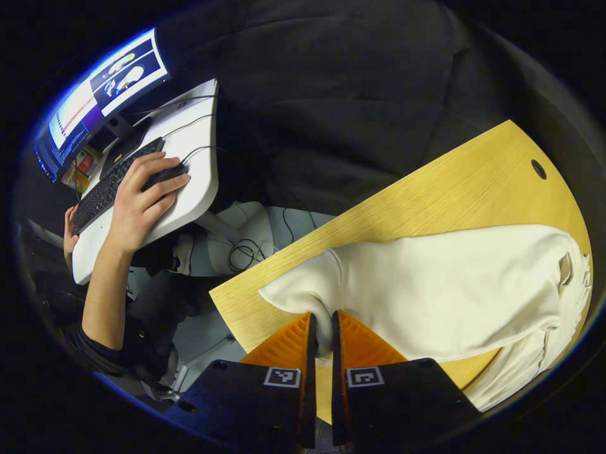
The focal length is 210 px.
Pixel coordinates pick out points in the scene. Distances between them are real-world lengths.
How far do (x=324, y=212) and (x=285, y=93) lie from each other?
688 millimetres

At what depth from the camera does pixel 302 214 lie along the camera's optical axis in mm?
1050

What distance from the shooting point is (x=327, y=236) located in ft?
0.67

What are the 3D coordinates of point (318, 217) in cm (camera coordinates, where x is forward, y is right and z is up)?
(102.6, 7.8, 5.3)

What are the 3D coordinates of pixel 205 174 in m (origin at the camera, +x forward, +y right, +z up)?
(0.242, -0.133, 0.080)

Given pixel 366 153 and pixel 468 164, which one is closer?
pixel 468 164

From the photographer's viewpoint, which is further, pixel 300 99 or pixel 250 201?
pixel 250 201

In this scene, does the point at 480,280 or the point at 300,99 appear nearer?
the point at 480,280

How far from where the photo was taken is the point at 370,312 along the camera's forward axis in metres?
0.16

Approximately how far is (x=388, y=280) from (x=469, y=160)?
22.6cm

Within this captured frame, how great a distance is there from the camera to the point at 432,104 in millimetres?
396

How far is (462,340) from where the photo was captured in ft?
0.43

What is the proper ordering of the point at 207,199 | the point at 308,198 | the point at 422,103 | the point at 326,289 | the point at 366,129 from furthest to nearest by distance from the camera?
the point at 308,198
the point at 366,129
the point at 422,103
the point at 207,199
the point at 326,289

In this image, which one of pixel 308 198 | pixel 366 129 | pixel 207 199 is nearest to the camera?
pixel 207 199

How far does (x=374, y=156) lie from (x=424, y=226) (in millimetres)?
600

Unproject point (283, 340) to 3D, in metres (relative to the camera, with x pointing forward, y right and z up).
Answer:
(0.099, -0.014, -0.073)

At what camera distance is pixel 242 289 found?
20.3 centimetres

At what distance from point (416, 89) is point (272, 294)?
633 millimetres

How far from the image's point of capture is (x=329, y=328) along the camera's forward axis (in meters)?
0.12

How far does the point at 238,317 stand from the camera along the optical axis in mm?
193

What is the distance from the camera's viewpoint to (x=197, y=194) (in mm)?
232

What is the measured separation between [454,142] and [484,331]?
0.67 meters
